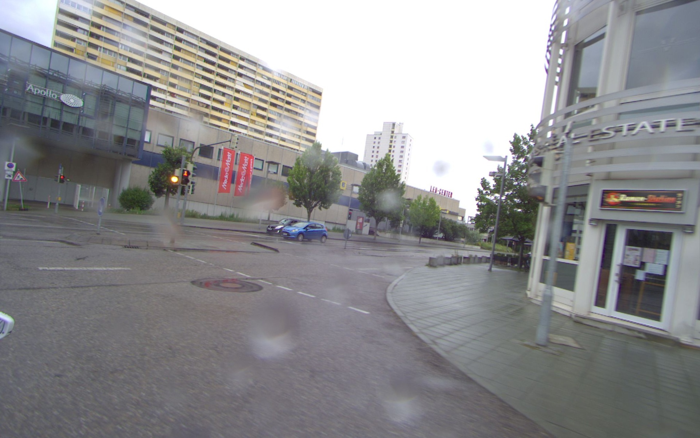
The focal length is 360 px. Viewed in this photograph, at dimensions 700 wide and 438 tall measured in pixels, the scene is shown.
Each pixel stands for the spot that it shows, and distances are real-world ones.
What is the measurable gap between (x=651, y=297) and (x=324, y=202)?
1181 inches

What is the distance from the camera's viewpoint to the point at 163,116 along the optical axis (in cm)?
4207

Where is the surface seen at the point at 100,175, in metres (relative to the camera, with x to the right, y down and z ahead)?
(-26.91, -5.51, 38.60)

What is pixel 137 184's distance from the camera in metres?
41.0

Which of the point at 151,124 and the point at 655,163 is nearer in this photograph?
the point at 655,163

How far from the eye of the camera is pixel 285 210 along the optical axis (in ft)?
177

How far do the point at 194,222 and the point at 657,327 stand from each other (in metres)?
30.7

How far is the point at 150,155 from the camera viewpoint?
41554 millimetres

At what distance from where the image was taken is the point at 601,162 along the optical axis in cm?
871

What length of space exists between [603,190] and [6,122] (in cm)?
3596

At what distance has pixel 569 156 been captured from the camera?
228 inches

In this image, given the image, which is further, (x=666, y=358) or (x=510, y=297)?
(x=510, y=297)

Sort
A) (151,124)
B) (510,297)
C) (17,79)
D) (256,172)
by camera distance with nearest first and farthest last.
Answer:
(510,297), (17,79), (151,124), (256,172)

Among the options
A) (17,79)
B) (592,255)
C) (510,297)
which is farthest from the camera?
(17,79)

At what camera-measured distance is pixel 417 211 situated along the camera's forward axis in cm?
5635

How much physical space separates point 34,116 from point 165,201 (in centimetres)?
1563

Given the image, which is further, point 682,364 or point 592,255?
point 592,255

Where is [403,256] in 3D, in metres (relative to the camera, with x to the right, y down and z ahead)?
(3.59, 1.86, 24.82)

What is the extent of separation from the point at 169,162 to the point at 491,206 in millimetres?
31476

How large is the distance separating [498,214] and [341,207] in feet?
128

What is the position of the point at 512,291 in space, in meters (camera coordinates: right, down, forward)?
(5.60, 2.08, 12.50)

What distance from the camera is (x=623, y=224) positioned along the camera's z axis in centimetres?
827

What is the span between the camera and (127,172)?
36.5 meters
